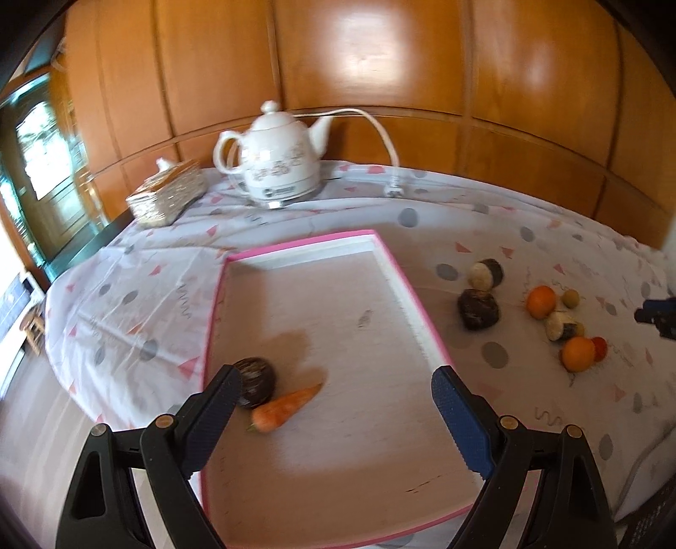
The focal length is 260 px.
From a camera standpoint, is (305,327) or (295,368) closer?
(295,368)

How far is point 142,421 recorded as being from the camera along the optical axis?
0.586 feet

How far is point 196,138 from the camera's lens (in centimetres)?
54.5

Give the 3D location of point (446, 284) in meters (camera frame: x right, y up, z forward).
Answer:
(0.125, 0.011, 0.275)

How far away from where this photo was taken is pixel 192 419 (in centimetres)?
6.6

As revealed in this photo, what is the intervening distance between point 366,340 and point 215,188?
1.803ft

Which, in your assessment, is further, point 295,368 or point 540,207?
point 540,207

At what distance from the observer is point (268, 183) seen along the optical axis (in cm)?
41.1

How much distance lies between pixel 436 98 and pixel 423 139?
0.317ft

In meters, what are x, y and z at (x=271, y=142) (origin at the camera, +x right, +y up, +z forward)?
(-0.107, 0.253, 0.371)

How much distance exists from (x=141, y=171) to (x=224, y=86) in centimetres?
48.6

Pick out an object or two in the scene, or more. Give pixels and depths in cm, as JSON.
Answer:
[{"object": "dark round brown fruit", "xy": [256, 381], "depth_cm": 18.1}, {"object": "woven tissue box", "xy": [167, 199], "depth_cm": 44.3}, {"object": "small orange carrot", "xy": [284, 406], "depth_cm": 17.3}, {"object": "white ceramic electric kettle", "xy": [281, 167], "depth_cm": 39.2}, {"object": "dark lumpy fruit", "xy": [478, 309], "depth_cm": 22.0}, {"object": "shallow pink-rimmed rectangular tray", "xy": [412, 296], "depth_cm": 22.4}]

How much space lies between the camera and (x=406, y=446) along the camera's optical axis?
15.9cm

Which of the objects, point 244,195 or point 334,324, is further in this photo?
point 244,195

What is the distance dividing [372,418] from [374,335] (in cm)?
7.9

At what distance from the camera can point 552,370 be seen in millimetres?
183

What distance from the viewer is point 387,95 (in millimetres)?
386

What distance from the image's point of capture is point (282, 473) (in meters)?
0.149
